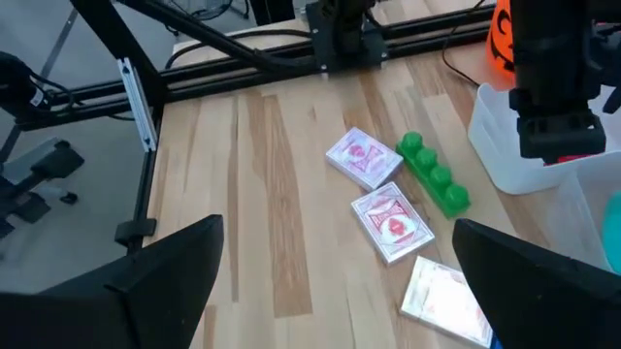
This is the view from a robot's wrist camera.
Q1. Tell me if the fingertips are on the left or right side of the green brick @ (435, 174) as seen in the image.
A1. left

Q2. Looking at this photo, which direction (right or left) should the gripper shift to line up with the cards @ (392, 223)?
A2. right

Q3. Would 13 centimeters of travel straight ahead put the fingertips short of the green brick @ (435, 174)? (yes/no)
A3. yes

